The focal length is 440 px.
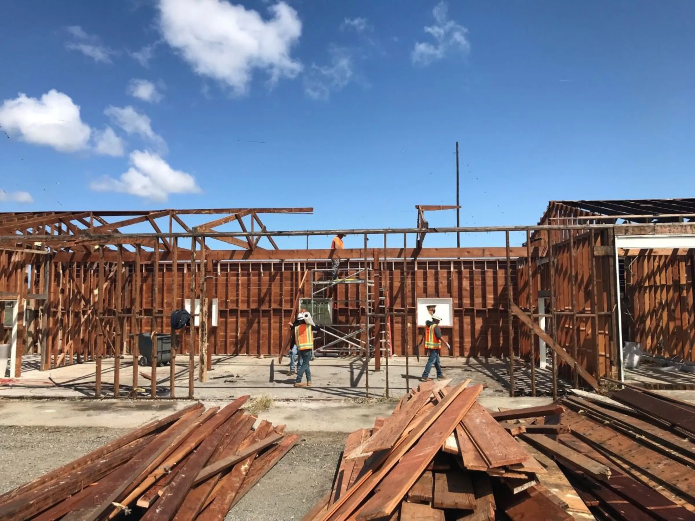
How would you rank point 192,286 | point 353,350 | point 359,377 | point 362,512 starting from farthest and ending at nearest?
1. point 353,350
2. point 359,377
3. point 192,286
4. point 362,512

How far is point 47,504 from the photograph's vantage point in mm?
3984

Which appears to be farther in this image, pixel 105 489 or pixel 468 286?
pixel 468 286

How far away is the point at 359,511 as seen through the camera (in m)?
3.54

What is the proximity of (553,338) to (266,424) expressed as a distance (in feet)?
19.1

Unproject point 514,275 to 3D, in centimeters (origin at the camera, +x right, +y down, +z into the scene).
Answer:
(602, 54, 1598)

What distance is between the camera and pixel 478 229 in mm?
8602

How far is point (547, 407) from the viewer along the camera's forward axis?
5.83m

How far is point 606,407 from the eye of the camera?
267 inches

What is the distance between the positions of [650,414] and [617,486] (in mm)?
2300

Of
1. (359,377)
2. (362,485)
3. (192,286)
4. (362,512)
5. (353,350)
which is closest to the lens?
(362,512)

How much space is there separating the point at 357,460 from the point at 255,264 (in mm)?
13262

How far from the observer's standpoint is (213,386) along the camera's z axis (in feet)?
34.6

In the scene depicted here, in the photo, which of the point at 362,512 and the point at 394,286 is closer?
the point at 362,512

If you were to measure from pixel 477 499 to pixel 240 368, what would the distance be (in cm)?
1114

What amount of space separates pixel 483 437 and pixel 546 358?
33.8ft

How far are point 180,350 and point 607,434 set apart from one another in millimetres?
14892

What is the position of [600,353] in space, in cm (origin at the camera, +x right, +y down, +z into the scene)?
(539, 199, 945)

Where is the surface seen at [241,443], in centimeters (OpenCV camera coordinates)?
(-139, 239, 580)

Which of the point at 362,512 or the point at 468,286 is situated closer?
the point at 362,512

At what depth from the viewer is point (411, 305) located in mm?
16516

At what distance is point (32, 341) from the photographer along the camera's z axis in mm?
17234

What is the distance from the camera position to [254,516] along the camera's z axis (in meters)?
4.45
